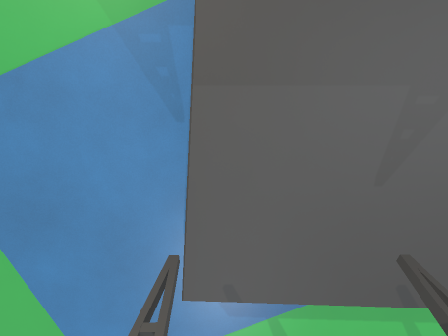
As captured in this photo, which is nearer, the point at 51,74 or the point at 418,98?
the point at 418,98

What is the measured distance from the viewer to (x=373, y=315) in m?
0.17

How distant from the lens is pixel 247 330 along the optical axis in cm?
17.4

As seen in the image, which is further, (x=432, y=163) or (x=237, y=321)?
(x=237, y=321)

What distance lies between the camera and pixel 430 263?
0.12 meters

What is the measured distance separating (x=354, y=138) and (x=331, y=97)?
0.02m

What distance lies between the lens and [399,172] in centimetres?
11.2

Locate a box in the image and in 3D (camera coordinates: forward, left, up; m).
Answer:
[333,138], at (0.107, -0.050, 0.013)

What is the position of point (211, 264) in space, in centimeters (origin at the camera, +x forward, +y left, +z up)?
(12.2, 0.6, -4.9)

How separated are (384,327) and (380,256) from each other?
98mm

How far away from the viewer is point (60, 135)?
0.442ft

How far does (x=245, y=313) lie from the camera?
0.554 ft

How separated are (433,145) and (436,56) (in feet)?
0.13

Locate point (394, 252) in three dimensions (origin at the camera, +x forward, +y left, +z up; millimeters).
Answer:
(123, -89, -44)

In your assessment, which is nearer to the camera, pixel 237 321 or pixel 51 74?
pixel 51 74

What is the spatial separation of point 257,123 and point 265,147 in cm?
1.1

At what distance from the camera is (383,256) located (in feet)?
0.41

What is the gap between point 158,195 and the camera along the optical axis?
0.14 metres
